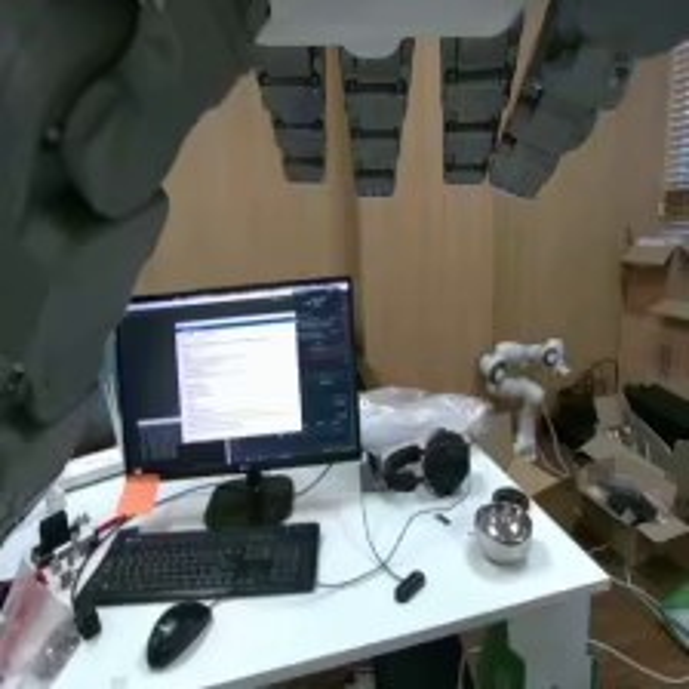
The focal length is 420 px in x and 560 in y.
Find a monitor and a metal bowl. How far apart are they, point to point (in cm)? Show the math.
Monitor: pixel (250, 382), depth ≈ 98.5 cm
Metal bowl: pixel (502, 530), depth ≈ 81.8 cm
Gap across the image ≈ 56.8 cm
Depth gap = 98.5 - 81.8 = 16.7 cm
Total distance = sqrt(gap across the image^2 + depth gap^2) = sqrt(56.8^2 + 16.7^2) = 59.2 cm
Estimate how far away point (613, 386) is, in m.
3.237
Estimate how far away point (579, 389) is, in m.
3.179
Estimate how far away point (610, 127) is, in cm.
302.0
